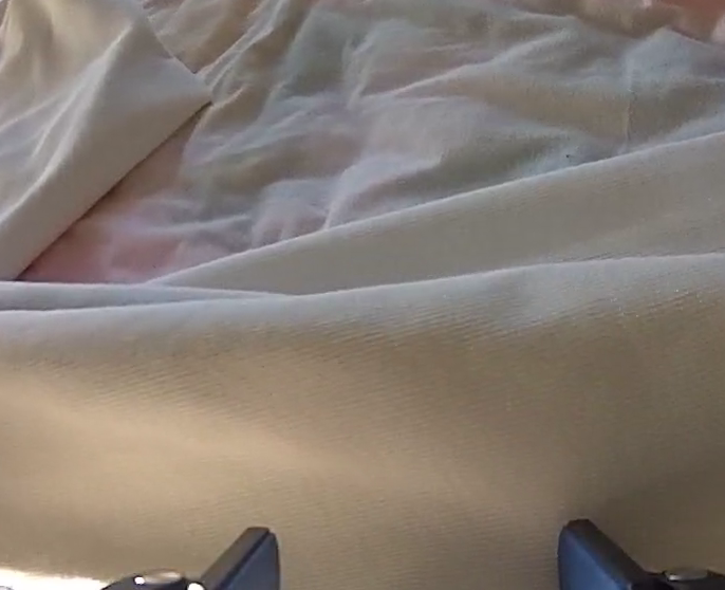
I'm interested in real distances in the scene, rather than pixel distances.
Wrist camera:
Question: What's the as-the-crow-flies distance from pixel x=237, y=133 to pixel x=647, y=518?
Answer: roughly 10.4 in

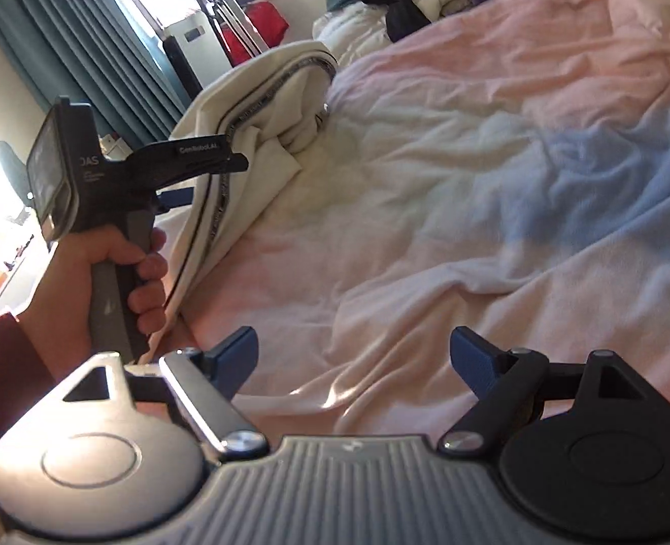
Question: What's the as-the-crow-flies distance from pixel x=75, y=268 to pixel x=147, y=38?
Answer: roughly 64.3 in

